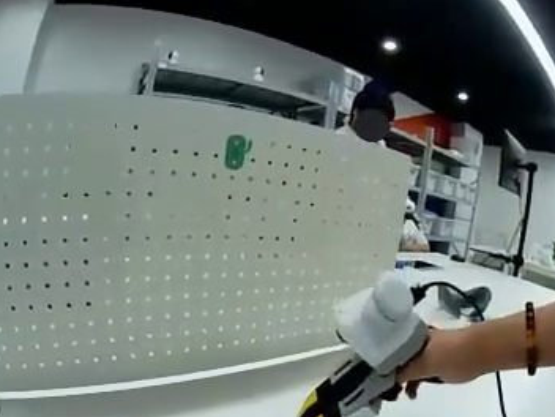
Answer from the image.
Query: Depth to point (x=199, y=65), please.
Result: 2.803 metres
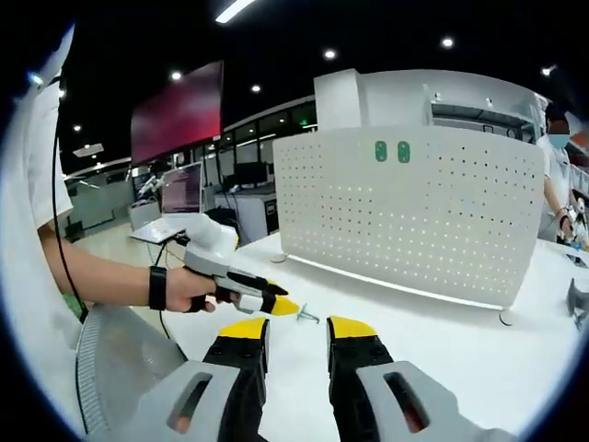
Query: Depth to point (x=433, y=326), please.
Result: 0.274 metres
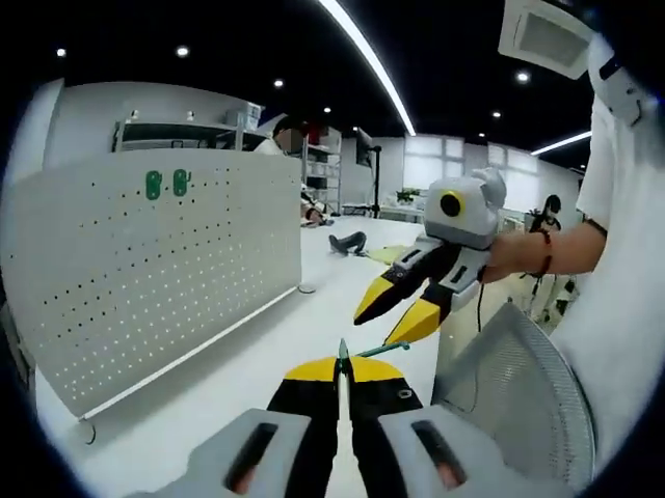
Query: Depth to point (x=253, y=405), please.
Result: 0.254 metres
